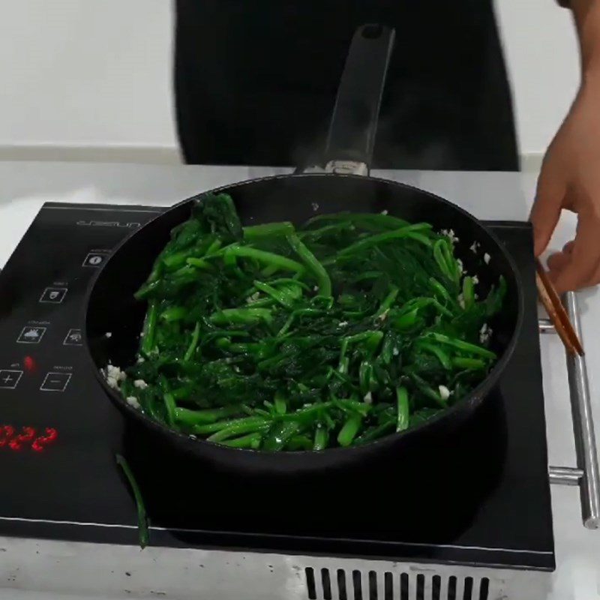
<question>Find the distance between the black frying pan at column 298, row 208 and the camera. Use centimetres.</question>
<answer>Somewhere near 78.5 cm.</answer>
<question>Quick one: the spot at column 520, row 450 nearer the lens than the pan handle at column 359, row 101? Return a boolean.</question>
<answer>true</answer>
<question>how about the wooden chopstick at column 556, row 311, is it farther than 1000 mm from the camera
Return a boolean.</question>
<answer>false</answer>
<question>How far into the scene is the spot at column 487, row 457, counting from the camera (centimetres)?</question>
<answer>65.5 cm or so.</answer>
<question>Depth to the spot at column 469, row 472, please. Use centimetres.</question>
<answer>The depth is 64.9 cm.</answer>
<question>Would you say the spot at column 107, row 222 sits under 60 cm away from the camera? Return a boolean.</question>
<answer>false</answer>
